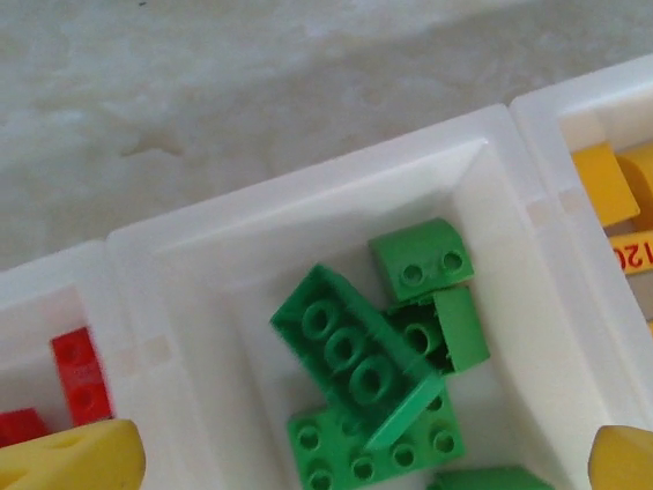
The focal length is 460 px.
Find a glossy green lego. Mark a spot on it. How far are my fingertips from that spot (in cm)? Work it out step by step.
Where the fingertips would meet: at (366, 447), depth ≈ 9.4 cm
Glossy green lego: at (422, 259), depth ≈ 17.3 cm
Forward = object depth - fingertip depth = 17.3 - 9.4 = 7.9 cm
Right of the fingertips ≈ 2.2 cm
Down from the fingertips ≈ -4.3 cm
Distance = √(forward² + right² + down²) = √(7.9² + 2.2² + (-4.3)²) = 9.3 cm
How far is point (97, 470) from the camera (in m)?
0.080
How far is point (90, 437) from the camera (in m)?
0.082
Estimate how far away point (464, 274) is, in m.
0.172
